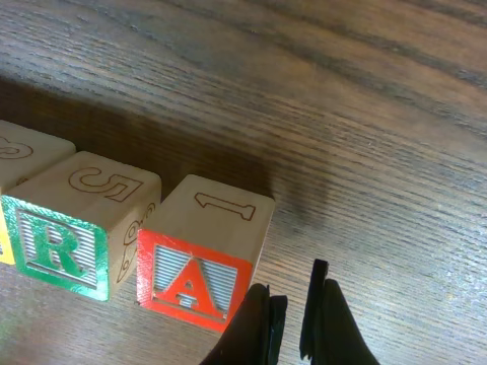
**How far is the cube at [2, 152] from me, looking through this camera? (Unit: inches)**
I'd say 3.7 inches.

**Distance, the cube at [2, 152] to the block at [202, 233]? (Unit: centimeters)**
approx 6.5 centimeters

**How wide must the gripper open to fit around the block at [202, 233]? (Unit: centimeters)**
That'd be about 3.2 centimeters.

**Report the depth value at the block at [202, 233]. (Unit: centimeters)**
The depth is 8.7 centimeters.

